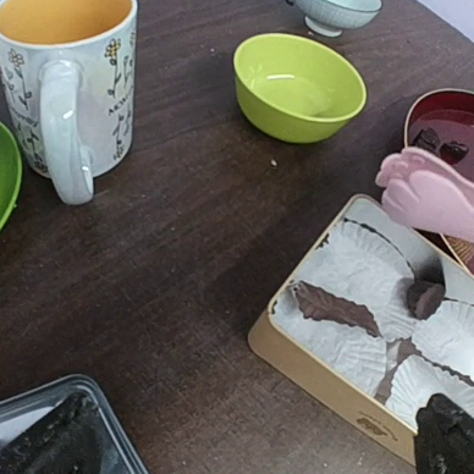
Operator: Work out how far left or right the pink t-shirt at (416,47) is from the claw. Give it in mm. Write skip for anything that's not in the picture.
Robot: skip
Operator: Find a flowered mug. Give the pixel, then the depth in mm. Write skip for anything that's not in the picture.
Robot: (72,62), 190 millimeters
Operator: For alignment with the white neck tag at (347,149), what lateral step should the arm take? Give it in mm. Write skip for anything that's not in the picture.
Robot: skip
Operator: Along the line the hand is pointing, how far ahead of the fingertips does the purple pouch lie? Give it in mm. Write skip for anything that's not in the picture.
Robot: skip
